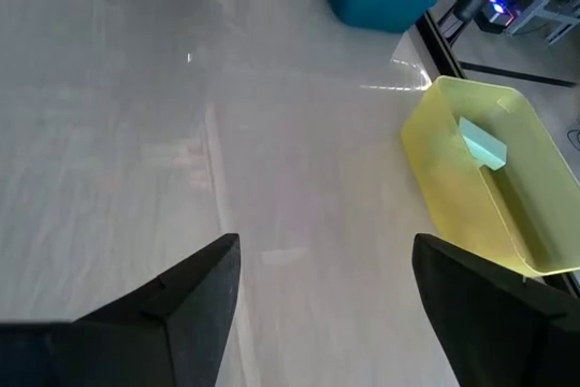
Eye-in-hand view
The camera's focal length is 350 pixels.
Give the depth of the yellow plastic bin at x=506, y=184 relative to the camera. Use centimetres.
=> Estimated at 37.2 centimetres.
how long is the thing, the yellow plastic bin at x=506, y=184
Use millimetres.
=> Probably 209 millimetres.
